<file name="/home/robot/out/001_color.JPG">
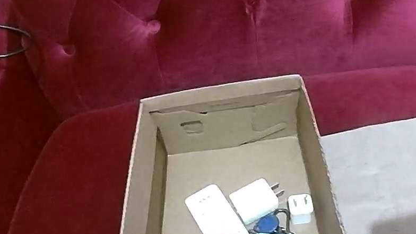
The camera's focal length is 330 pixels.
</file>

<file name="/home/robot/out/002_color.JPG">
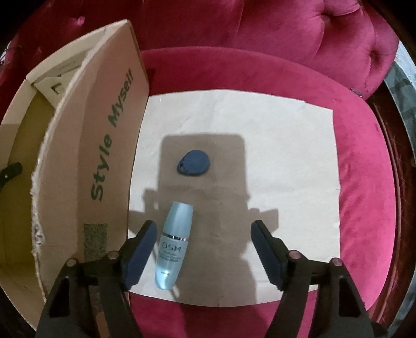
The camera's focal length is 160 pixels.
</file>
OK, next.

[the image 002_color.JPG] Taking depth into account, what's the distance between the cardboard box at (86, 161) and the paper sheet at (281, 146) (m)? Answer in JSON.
{"estimate_m": 0.192}
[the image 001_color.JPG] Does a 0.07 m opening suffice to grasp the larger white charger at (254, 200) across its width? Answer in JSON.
{"estimate": true}
